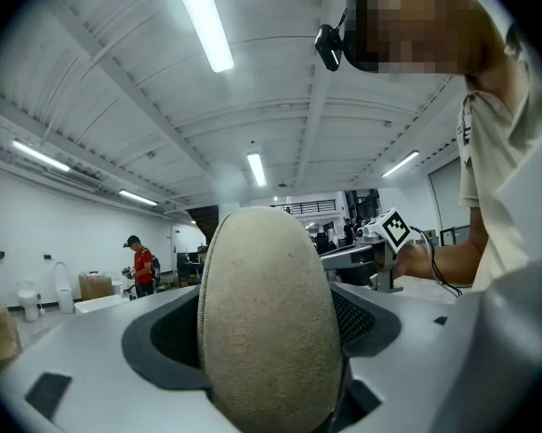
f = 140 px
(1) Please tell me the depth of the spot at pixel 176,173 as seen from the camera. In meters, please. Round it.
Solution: Close to 2.72 m.
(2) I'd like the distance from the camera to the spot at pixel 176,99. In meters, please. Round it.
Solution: Approximately 1.17 m.
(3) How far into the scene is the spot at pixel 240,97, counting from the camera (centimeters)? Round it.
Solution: It's 134 cm away.
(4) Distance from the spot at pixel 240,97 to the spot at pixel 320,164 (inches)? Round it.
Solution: My estimate is 93 in.
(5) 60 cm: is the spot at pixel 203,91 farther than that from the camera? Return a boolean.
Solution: True
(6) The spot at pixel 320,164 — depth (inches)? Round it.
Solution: Maybe 124 in.
